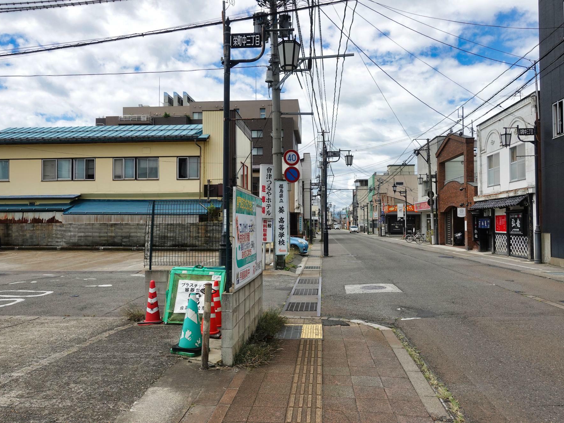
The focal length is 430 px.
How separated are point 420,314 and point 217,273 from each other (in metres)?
4.01

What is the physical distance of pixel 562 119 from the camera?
16.9m

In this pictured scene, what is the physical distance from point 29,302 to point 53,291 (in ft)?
5.30

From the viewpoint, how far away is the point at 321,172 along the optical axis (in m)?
40.4

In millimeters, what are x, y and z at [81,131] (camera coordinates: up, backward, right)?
(5519, -29678, -13791)

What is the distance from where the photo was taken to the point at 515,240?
874 inches

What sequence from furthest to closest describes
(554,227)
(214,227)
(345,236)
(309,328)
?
1. (345,236)
2. (554,227)
3. (214,227)
4. (309,328)

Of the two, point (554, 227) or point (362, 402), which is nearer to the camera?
point (362, 402)

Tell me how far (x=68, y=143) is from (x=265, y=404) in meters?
28.5

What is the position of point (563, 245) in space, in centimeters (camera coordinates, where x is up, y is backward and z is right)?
(-137, -1697, 1123)

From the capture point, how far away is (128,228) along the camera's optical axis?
24.5 meters

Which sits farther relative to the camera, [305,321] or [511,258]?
[511,258]

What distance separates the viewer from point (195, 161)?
27.8 meters

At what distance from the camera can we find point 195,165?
91.2 ft

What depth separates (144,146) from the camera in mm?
28064

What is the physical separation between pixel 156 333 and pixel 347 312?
3.80 meters

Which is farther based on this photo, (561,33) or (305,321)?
(561,33)

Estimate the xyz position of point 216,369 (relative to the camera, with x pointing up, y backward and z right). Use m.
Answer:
(-1.82, -4.98, -0.76)

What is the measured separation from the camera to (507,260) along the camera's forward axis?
814 inches

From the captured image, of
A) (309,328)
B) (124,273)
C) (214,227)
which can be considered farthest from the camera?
(124,273)

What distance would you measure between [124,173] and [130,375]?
25.4 metres

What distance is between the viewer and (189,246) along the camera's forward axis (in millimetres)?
8126

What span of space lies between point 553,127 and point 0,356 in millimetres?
19656
